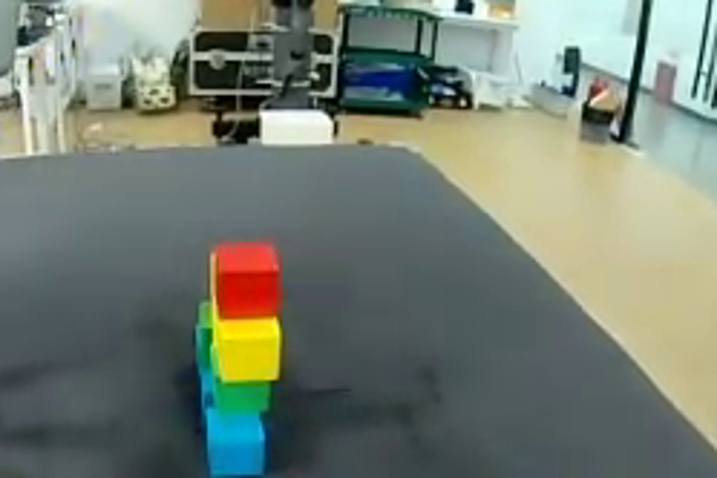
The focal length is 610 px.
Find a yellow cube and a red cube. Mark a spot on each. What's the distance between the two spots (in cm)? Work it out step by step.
Yellow cube: pixel (246, 346), depth ~ 30.8 cm
Red cube: pixel (246, 269), depth ~ 30.1 cm
Difference across the image ~ 3.9 cm
Depth difference = 30.8 - 30.1 = 0.7 cm
Straight-line distance = sqrt(difference across the image**2 + depth difference**2) = sqrt(3.9**2 + 0.7**2) = 4.0 cm
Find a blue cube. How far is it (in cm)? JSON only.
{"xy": [231, 433], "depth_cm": 32.3}
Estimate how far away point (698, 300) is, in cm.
208.8
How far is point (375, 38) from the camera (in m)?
4.14
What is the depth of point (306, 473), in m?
0.34
